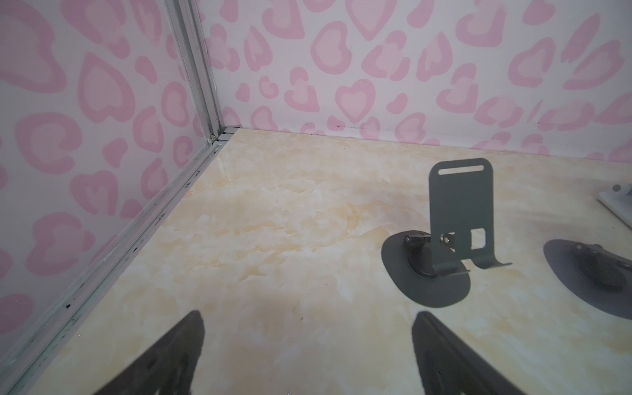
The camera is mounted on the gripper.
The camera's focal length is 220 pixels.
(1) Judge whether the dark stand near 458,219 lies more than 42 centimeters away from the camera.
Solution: no
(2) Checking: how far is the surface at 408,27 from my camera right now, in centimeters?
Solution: 34.1 centimeters
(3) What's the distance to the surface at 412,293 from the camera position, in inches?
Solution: 8.3 inches
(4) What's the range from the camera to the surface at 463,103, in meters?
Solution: 0.391 meters
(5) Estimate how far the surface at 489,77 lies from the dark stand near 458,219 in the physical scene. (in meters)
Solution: 0.326 meters
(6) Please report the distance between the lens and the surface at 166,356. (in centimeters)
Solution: 6.9 centimeters
